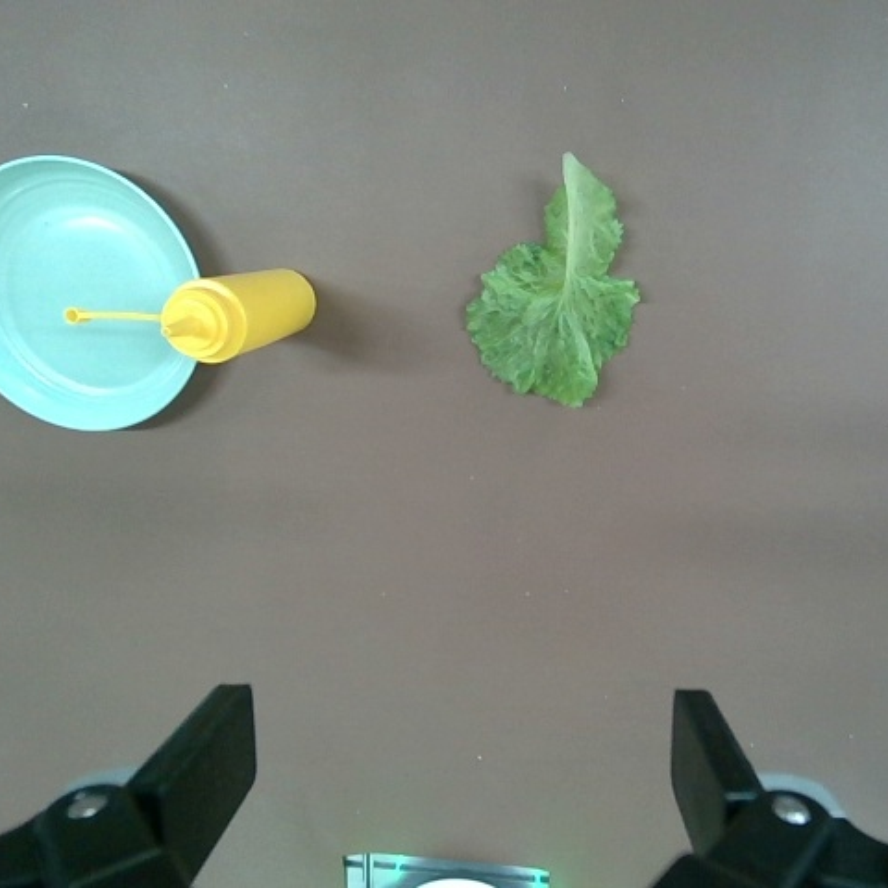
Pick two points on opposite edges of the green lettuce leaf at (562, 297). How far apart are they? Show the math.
Actual span ~ 14.2 cm
Edges: (505, 381), (617, 218)
Span in the image = sqrt((617 - 505)**2 + (381 - 218)**2) = 198 px
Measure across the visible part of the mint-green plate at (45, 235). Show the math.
Actual span ~ 19.6 cm
Edges: (62, 423), (72, 159)
Span in the image = sqrt((72 - 62)**2 + (423 - 159)**2) = 264 px
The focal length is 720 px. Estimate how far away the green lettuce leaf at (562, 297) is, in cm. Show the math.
Depth = focal length * actual span / span in the image = 720 * 14.2 / 198 = 51.6 cm
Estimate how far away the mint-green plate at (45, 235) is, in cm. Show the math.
Depth = focal length * actual span / span in the image = 720 * 19.6 / 264 = 53.5 cm
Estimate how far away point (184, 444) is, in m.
0.58
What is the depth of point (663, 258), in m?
0.52
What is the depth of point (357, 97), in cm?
49.7
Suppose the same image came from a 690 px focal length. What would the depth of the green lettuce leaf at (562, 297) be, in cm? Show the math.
Depth = focal length * actual span / span in the image = 690 * 14.2 / 198 = 49.5 cm
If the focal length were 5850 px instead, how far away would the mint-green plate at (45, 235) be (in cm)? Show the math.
Depth = focal length * actual span / span in the image = 5850 * 19.6 / 264 = 434.3 cm
